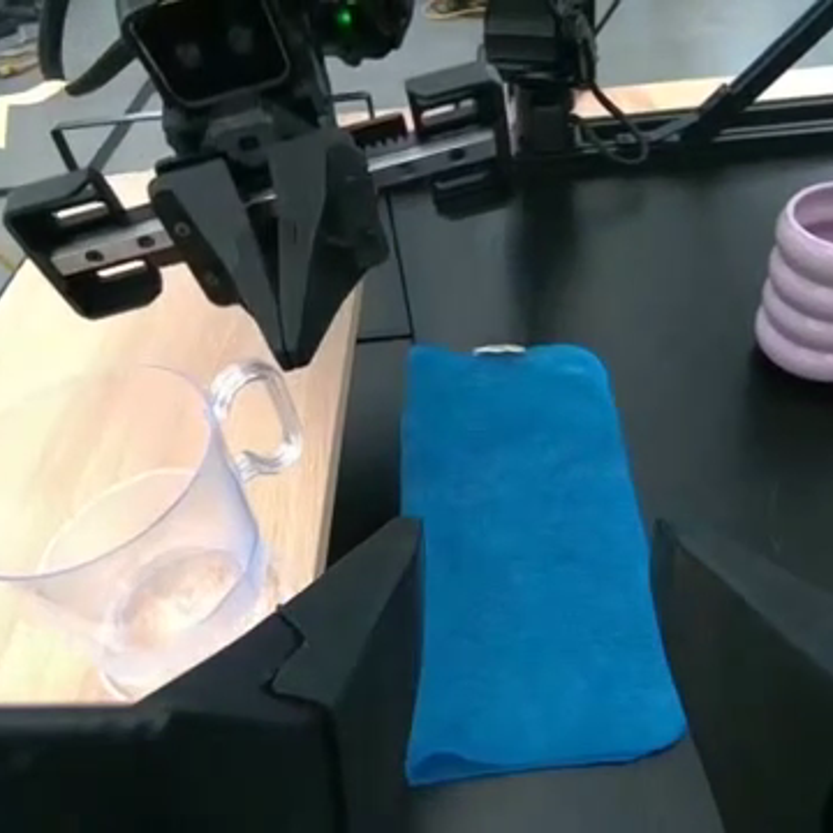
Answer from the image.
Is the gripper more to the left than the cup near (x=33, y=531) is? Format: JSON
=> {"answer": false}
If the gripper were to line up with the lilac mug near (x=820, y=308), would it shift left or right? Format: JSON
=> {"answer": "right"}
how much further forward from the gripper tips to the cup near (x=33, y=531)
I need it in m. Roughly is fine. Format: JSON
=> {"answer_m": 0.08}
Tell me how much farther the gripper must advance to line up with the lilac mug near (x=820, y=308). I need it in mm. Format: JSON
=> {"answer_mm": 356}
